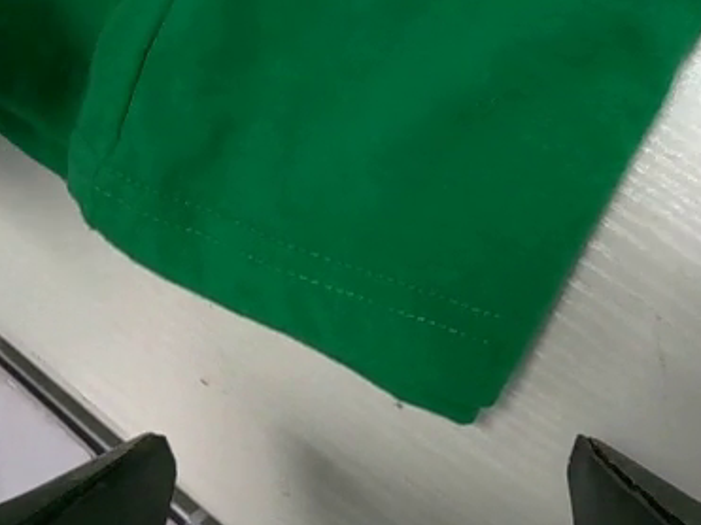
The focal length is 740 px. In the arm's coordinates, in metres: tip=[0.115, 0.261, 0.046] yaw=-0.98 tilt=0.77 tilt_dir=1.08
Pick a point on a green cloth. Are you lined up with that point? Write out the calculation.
Green cloth: at (359, 125)
Going straight down, the gripper lands at: (436, 413)
Gap right in the picture ~ -0.011 m
Gap up in the picture ~ 0.066 m
Picture right, in the arm's axes = (cos(yaw), sin(yaw)) = (cos(-0.98), sin(-0.98)) = (0.557, -0.830)
Picture up, in the arm's axes = (-sin(yaw), cos(yaw)) = (0.830, 0.557)
Move = gap right * picture right + gap up * picture up = -0.011 * (0.557, -0.830) + 0.066 * (0.830, 0.557) = (0.049, 0.046) m
New position = tip + move = (0.115, 0.261) + (0.049, 0.046) = (0.164, 0.307) m
Distance to move = sqrt(0.049**2 + 0.046**2) = 0.067 m
Lined up (within 0.02 m)? 0.067 >= 0.02, so no
